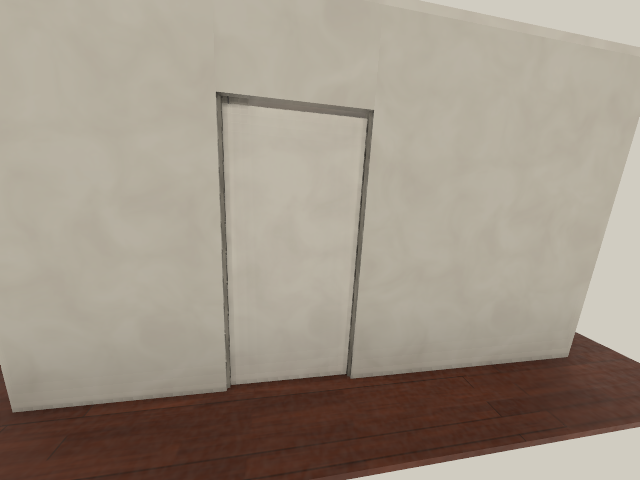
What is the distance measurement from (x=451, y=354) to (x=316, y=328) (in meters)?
1.29

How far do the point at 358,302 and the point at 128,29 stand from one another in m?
2.19

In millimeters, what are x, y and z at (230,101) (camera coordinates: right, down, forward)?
(-561, -867, 1512)

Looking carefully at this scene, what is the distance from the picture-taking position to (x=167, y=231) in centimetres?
155.0

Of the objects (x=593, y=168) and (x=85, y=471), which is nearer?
(x=85, y=471)

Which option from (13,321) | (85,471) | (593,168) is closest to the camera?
(85,471)

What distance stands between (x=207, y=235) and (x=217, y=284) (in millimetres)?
350

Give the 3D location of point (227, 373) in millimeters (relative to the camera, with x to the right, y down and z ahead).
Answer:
(-717, 1035, 1872)

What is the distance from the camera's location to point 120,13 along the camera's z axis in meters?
1.28

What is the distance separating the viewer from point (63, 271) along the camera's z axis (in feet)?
4.90

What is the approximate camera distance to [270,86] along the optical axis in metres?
1.48

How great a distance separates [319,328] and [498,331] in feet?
5.54

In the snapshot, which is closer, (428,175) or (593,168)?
(428,175)

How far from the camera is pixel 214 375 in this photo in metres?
1.82

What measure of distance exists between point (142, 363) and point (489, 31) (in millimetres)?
3324

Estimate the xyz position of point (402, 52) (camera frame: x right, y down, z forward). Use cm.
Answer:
(53.8, -122.2, 157.3)

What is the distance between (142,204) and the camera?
149.2cm

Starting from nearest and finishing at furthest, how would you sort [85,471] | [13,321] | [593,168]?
1. [85,471]
2. [13,321]
3. [593,168]

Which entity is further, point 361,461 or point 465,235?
point 465,235

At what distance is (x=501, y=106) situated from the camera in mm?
1774

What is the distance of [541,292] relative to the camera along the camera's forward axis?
2.23 metres

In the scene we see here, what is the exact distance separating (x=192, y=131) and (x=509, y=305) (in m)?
2.88

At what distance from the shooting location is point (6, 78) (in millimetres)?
1255
